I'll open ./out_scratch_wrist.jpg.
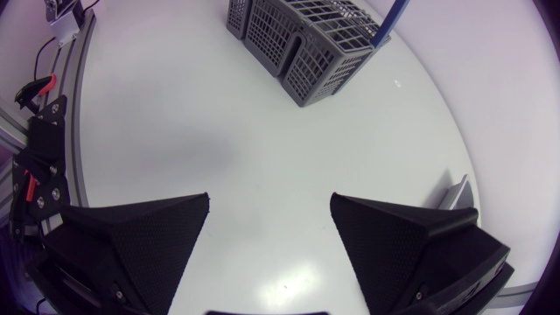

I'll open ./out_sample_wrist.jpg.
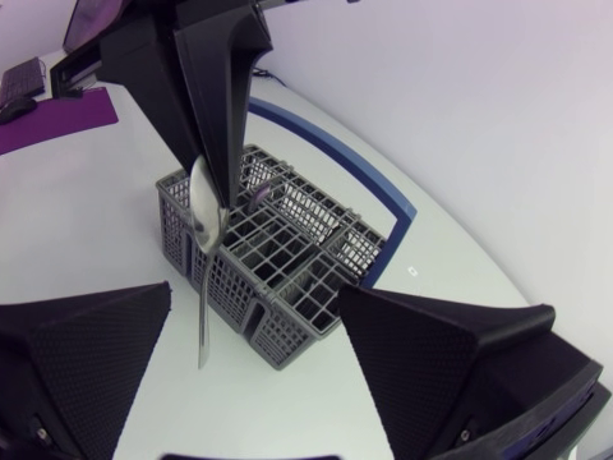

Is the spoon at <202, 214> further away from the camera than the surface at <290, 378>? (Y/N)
N
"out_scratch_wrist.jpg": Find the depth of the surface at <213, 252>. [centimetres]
approximately 19.0 cm
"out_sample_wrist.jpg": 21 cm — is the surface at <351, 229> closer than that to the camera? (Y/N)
N
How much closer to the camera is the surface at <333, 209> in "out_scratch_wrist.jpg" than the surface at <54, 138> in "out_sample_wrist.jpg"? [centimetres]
30.8 cm
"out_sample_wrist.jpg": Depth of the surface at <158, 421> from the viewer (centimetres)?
approximately 21.2 cm
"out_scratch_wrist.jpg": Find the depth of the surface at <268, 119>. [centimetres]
approximately 26.1 cm
